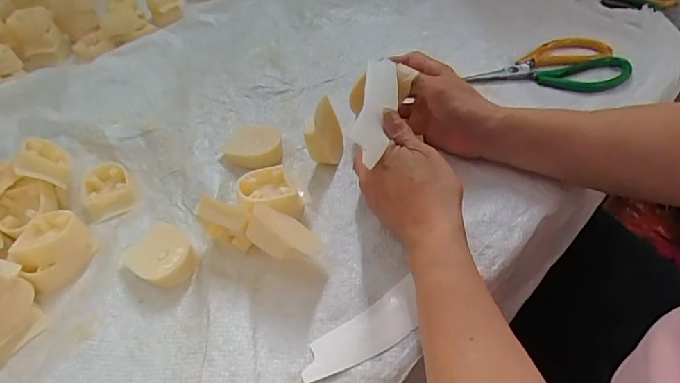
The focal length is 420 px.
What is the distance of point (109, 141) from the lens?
0.480 meters

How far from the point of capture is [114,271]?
0.372 metres

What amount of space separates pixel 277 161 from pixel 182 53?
0.297m

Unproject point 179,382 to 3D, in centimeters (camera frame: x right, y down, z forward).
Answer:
(-11.6, 13.8, 30.5)

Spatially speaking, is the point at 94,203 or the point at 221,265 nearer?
the point at 221,265

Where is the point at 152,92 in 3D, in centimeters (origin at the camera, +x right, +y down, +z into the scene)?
(-24.4, -12.8, 54.9)

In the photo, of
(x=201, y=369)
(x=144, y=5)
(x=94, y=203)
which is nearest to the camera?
(x=201, y=369)

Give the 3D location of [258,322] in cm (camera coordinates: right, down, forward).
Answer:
(-6.3, 10.1, 32.7)

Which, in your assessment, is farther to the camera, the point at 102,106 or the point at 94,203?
the point at 102,106

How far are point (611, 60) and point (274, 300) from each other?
0.471 meters

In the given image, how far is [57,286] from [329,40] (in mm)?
454

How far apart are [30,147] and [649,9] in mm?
729

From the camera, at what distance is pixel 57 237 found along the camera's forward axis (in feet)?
1.200

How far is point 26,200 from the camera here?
1.345ft

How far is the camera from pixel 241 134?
46.4 centimetres

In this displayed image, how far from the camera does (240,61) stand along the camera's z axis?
561mm

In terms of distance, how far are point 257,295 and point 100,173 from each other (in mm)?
229

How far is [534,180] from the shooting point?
0.393m

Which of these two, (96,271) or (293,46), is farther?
(293,46)

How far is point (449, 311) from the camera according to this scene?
244 mm

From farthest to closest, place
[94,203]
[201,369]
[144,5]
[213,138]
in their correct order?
[144,5] → [213,138] → [94,203] → [201,369]

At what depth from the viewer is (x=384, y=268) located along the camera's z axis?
0.352 m

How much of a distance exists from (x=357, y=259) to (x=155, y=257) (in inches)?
6.74
